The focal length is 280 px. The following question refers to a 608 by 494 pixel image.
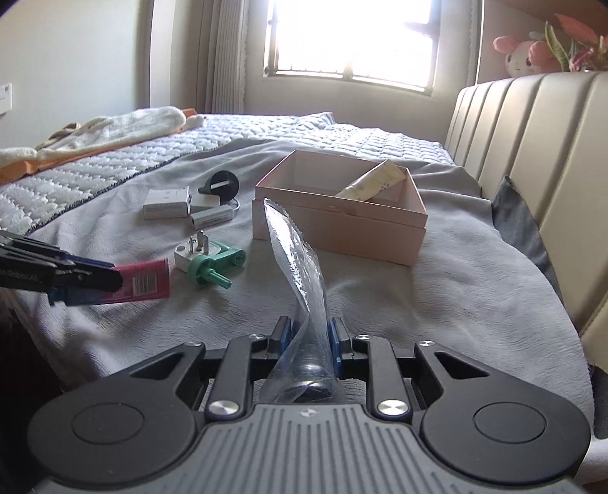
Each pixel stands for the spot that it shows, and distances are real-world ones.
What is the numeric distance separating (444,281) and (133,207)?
0.459 meters

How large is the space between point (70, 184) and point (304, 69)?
2.209 m

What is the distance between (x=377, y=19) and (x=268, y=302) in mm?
2485

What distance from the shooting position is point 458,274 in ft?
1.017

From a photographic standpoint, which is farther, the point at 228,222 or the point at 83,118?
the point at 83,118

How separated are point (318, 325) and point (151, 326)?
172mm

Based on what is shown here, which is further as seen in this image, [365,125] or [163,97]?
[365,125]

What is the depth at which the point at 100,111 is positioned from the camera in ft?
4.635

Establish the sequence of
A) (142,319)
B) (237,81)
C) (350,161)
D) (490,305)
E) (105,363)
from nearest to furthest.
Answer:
(105,363) → (142,319) → (490,305) → (350,161) → (237,81)

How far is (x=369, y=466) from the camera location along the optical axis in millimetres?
39

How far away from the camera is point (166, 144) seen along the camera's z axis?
0.846 m

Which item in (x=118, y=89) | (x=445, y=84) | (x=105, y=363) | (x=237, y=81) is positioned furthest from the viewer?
(x=237, y=81)

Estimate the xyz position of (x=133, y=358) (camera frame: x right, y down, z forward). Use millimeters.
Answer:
(-133, 86, 182)

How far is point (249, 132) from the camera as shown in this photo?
96.8cm

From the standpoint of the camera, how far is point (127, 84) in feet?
5.042

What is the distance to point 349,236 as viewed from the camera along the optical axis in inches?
12.73

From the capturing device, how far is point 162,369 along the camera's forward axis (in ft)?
0.240

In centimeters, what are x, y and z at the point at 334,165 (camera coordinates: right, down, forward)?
(5.3, -14.1, 47.9)

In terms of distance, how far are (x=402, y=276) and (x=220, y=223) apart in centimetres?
25.1

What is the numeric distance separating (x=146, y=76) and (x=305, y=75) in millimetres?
1291

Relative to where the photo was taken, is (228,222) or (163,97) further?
(163,97)

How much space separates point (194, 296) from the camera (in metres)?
0.251

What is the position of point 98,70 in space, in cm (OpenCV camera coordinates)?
(-136.0, -117.7, 124.2)
